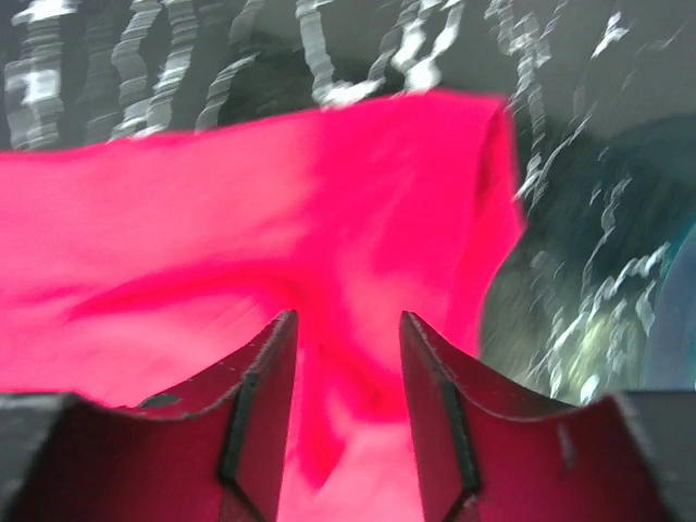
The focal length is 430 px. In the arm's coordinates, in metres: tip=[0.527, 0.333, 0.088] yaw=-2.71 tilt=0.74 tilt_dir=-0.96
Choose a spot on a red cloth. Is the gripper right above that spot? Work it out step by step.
Red cloth: at (153, 250)
Where the gripper would land: (371, 282)
Gap right in the picture ≈ -0.120 m
Gap up in the picture ≈ 0.016 m
Picture right, in the arm's axes = (cos(yaw), sin(yaw)) = (cos(-2.71), sin(-2.71)) = (-0.908, -0.418)
Picture up, in the arm's axes = (-sin(yaw), cos(yaw)) = (0.418, -0.908)
Move = gap right * picture right + gap up * picture up = -0.120 * (-0.908, -0.418) + 0.016 * (0.418, -0.908) = (0.116, 0.036) m
New position = tip + move = (0.527, 0.333) + (0.116, 0.036) = (0.643, 0.369) m
Length of the move = sqrt(0.116^2 + 0.036^2) = 0.121 m
Lined up (within 0.02 m)? 0.121 >= 0.02, so no
